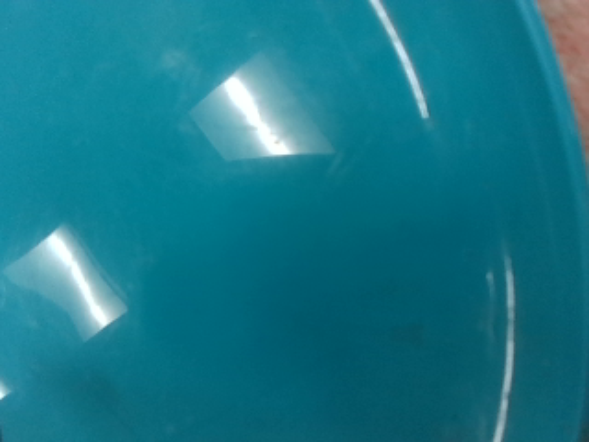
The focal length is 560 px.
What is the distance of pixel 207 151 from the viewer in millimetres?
75

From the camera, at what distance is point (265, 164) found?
73 millimetres

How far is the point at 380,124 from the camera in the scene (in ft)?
0.222

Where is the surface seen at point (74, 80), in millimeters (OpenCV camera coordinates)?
(-32, -20, 79)

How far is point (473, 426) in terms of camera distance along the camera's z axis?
0.071m

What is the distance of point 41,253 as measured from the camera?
0.086 metres

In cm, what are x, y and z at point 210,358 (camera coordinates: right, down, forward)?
(-1.3, 2.0, 8.1)

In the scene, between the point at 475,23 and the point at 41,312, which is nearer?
the point at 475,23

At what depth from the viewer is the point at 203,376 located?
8.2 cm

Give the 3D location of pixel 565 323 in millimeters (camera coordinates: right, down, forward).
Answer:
(28, 11, 61)

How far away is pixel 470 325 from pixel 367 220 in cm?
1.8

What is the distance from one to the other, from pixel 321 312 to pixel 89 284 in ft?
0.118

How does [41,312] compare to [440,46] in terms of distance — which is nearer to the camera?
[440,46]

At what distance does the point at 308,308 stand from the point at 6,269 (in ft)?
0.162

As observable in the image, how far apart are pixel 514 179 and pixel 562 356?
0.066 ft

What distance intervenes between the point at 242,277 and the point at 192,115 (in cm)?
2.3

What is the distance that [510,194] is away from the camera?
0.061 m

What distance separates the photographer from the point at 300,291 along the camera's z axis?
7.5 centimetres

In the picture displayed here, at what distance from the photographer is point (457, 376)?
70 mm

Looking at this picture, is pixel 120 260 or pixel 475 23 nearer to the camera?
pixel 475 23

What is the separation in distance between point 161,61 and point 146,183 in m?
0.017
